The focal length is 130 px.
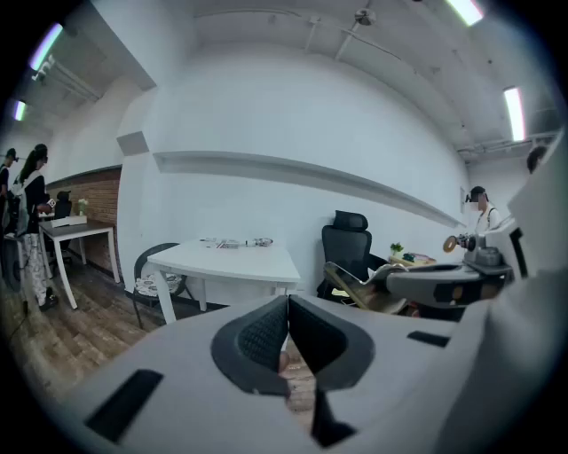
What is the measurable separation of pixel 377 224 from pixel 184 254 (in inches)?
68.88

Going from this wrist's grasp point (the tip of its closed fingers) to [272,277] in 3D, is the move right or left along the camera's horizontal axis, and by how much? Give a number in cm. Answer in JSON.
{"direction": "left", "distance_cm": 6.9}

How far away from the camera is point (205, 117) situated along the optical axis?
2.853 feet

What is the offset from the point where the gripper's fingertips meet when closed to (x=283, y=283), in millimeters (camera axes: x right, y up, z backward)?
(-17, -216, -498)

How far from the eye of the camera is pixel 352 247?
111.0 centimetres

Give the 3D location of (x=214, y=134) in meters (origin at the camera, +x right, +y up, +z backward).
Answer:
(-0.585, 0.764, -0.900)

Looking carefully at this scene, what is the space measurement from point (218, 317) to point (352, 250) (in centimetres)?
123.2

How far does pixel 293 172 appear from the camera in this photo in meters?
1.160

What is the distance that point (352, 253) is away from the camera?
1.108 meters

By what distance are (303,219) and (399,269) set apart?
1.082 m

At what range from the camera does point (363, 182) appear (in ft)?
3.893

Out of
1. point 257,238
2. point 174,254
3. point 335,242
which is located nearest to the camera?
point 174,254

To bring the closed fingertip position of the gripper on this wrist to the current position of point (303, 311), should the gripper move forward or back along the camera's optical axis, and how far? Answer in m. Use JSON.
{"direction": "back", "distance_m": 0.024}

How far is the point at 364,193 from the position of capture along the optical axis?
4.129 ft

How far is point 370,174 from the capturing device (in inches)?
42.69

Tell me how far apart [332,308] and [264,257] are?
795 mm

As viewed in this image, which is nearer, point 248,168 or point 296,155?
point 296,155

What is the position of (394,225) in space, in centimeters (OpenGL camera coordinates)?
(130.8, 1.3, -134.9)

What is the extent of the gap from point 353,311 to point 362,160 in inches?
53.95

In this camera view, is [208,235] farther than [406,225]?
No

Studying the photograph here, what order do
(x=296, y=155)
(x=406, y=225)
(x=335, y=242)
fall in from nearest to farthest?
(x=296, y=155)
(x=335, y=242)
(x=406, y=225)

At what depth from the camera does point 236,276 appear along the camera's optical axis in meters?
0.572

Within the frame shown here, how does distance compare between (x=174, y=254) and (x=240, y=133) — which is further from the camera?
(x=240, y=133)

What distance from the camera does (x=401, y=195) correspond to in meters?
1.258

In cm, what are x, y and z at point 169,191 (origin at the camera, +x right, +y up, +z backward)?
(-113.1, 34.8, -104.1)

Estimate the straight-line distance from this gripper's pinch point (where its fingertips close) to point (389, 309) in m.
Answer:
0.141

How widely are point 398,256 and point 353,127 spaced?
1.571 m
